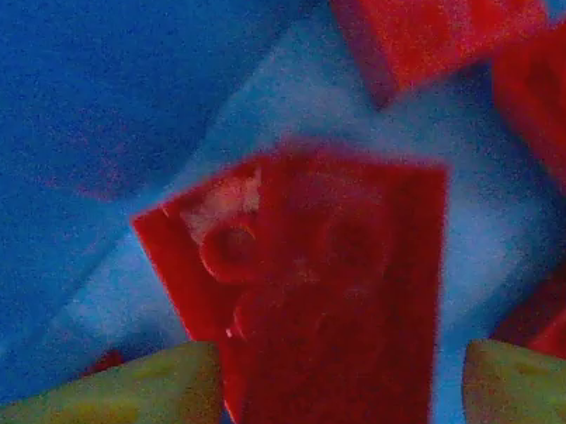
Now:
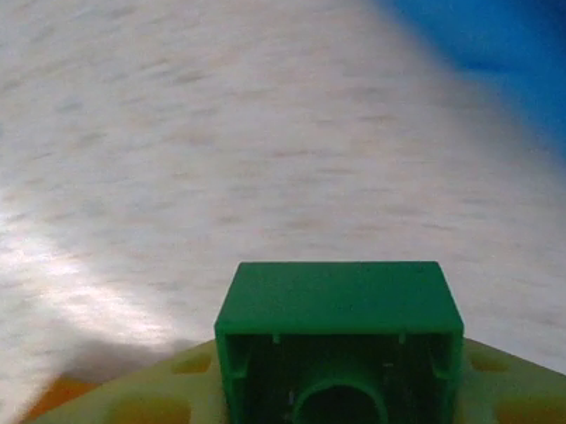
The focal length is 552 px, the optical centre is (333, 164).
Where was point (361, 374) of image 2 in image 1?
moved
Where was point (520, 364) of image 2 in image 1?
on the gripper
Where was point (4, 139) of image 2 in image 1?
out of view
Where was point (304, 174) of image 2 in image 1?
out of view
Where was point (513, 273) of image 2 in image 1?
out of view
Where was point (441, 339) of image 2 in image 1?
on the gripper
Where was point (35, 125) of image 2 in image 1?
out of view
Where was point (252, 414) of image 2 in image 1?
on the gripper
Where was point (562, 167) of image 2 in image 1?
out of view
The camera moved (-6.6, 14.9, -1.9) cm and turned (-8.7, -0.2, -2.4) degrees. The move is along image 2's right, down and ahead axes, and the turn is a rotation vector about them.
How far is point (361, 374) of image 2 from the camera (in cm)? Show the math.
In image 1: it moved, so can't triangulate
Estimated depth ≈ 7.3 cm
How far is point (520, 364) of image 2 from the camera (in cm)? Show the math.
In image 1: it moves with the camera, so can't triangulate
Estimated depth ≈ 8.0 cm
